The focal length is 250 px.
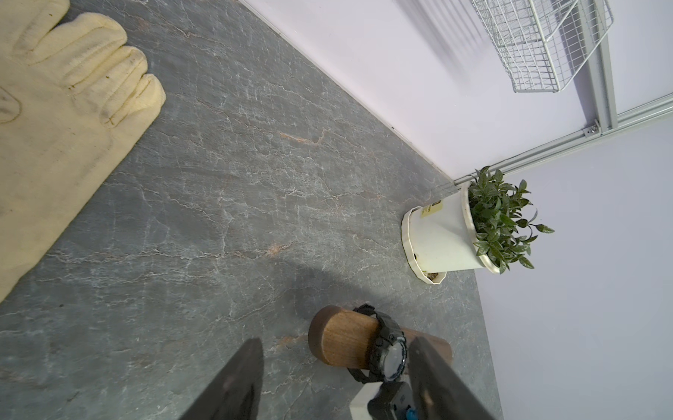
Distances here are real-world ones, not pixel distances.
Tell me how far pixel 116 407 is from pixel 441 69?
0.692m

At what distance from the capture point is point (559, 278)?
675 mm

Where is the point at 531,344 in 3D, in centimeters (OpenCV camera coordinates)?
(50.6, 32.8, 66.5)

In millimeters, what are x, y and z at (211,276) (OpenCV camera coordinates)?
(-129, 64, 257)

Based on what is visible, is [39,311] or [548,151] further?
[548,151]

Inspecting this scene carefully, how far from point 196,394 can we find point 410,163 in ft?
2.027

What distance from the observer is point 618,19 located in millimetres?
472

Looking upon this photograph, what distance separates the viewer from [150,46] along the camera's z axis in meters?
0.281

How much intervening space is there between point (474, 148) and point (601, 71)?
299mm

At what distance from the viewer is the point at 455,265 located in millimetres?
489

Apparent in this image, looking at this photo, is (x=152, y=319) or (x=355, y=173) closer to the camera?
(x=152, y=319)

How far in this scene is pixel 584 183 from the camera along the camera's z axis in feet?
2.317

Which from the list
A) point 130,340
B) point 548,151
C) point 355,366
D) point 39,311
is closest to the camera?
point 39,311

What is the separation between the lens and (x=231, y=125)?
0.324 metres

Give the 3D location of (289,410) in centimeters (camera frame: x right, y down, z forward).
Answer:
(-5.2, 20.5, 27.3)

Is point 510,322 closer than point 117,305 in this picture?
No

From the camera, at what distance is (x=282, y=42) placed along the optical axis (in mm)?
445

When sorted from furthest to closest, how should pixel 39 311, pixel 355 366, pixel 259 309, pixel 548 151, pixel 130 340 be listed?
1. pixel 548 151
2. pixel 259 309
3. pixel 355 366
4. pixel 130 340
5. pixel 39 311

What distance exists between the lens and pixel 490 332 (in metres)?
0.729

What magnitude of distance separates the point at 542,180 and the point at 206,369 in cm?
94.9

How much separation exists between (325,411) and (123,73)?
1.338 ft

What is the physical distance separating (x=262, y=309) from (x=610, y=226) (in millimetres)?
853

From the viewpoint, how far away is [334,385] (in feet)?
1.054
